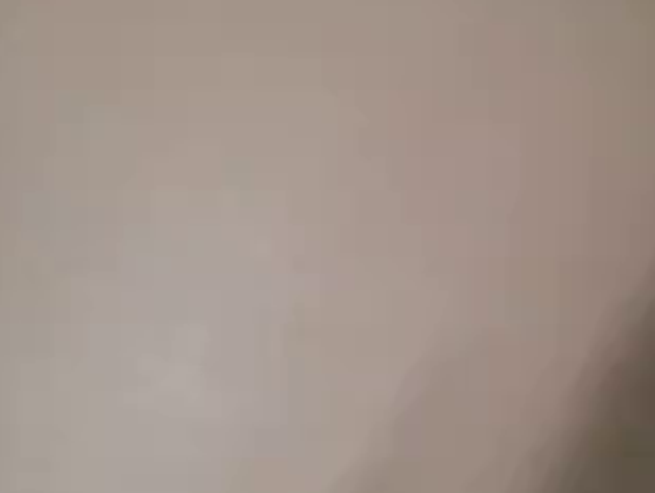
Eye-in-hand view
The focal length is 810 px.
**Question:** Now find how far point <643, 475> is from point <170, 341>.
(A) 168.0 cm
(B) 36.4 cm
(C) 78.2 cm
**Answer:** B

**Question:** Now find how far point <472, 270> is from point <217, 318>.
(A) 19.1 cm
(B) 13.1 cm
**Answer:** A

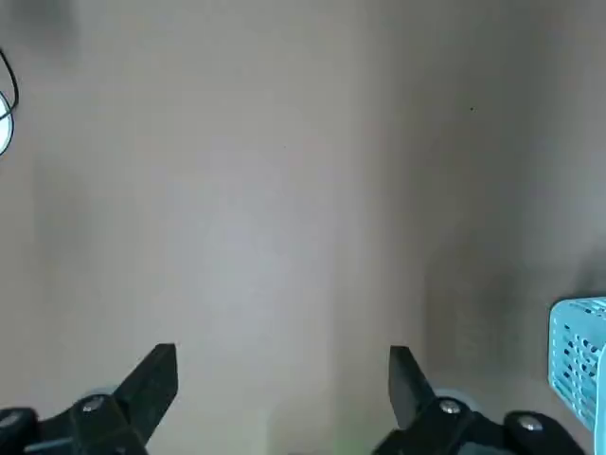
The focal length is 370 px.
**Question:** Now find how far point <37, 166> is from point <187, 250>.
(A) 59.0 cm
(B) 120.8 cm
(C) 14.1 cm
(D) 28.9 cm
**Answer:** D

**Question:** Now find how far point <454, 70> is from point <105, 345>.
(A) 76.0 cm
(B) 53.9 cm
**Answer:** A

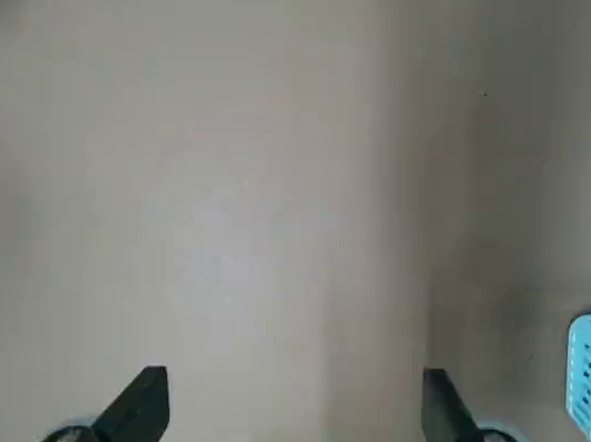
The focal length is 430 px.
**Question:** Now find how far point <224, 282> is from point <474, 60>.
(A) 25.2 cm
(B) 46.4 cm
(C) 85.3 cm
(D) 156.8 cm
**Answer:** B

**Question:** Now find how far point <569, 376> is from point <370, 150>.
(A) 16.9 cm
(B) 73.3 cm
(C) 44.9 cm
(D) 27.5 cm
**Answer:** C

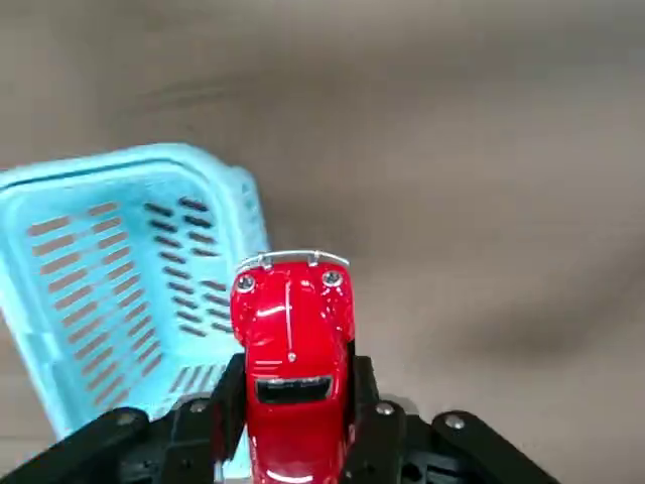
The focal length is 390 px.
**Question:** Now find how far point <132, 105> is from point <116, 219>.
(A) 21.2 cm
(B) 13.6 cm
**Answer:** B

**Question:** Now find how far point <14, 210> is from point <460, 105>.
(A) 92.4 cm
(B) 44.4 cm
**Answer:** B

